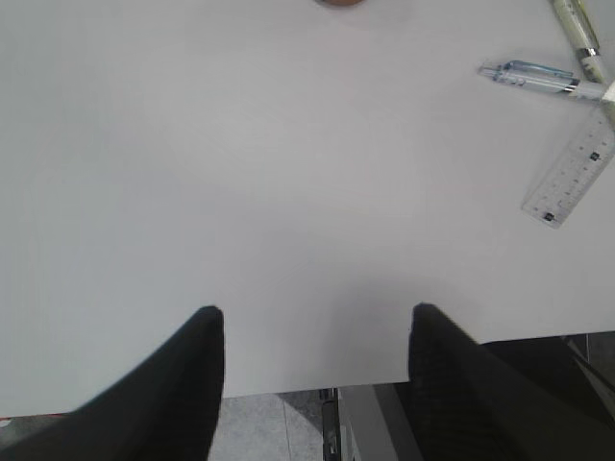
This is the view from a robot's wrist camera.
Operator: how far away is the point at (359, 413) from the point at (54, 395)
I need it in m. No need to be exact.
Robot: Approximately 0.54 m
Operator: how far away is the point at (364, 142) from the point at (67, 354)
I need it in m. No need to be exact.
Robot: Approximately 0.27 m
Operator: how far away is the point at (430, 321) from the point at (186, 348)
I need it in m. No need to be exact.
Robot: Approximately 0.05 m
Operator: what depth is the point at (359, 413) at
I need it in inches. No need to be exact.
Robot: Approximately 31 in
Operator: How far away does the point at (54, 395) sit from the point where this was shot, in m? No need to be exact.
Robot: Approximately 0.36 m
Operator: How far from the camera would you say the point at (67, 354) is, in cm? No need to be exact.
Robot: Approximately 35 cm
